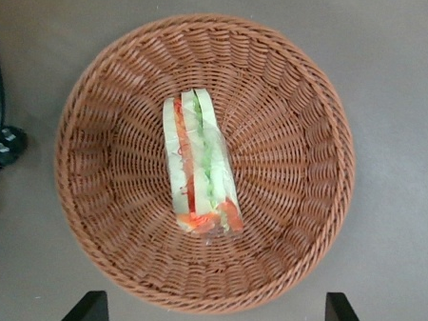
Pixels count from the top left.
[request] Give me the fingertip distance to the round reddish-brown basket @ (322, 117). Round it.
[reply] roughly 24 cm
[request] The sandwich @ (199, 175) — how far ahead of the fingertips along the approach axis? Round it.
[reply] I'd say 15 cm.
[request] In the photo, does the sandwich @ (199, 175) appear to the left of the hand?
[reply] yes
